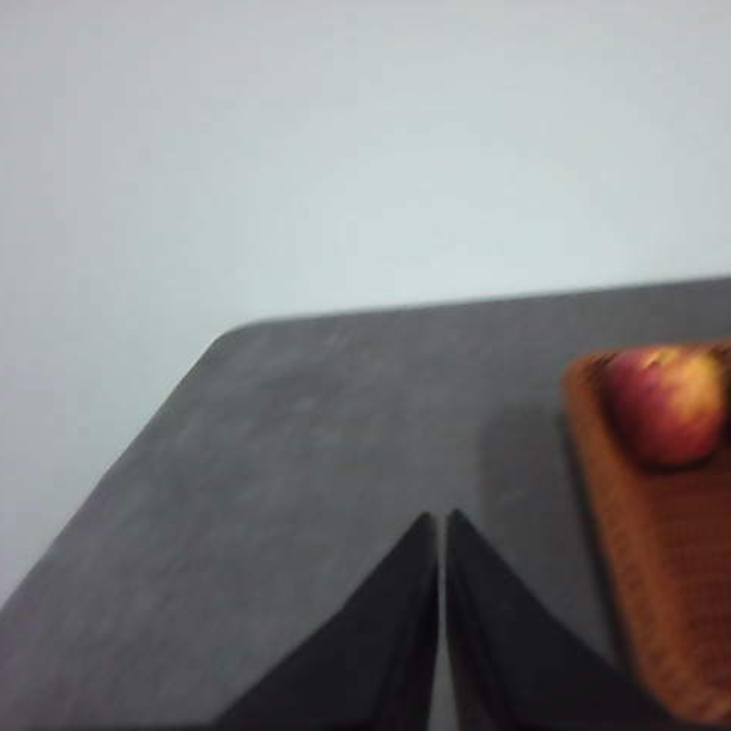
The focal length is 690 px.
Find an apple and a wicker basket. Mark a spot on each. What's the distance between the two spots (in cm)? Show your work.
Apple: at (663, 389), depth ≈ 40.1 cm
Wicker basket: at (702, 541), depth ≈ 36.9 cm
Offset across the image ≈ 8.1 cm
Depth offset = 40.1 − 36.9 = 3.2 cm
Total distance = √(offset across the image² + depth offset²) = √(8.1² + 3.2²) = 8.7 cm
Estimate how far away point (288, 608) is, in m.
0.373
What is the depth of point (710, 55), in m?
0.661
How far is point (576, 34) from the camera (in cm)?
65.4
